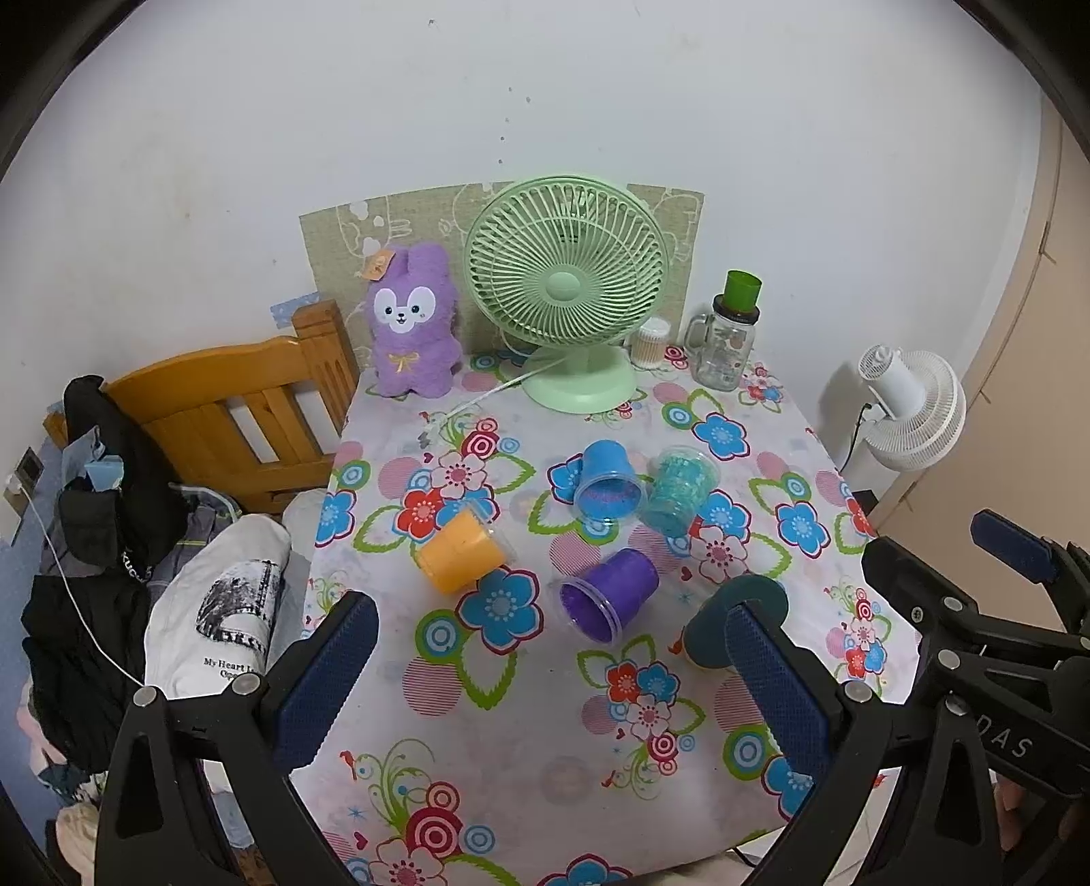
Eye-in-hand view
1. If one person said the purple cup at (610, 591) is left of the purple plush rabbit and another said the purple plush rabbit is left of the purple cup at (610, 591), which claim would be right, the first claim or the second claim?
the second claim
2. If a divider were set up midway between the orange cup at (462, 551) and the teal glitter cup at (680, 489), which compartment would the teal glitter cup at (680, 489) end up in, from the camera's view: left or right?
right
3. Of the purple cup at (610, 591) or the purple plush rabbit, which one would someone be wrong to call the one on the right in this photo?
the purple plush rabbit
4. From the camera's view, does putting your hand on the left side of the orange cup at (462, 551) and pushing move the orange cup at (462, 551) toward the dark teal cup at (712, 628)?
yes
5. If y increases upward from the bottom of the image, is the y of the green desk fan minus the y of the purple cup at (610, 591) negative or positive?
positive
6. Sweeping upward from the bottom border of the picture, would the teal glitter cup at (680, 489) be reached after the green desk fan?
no
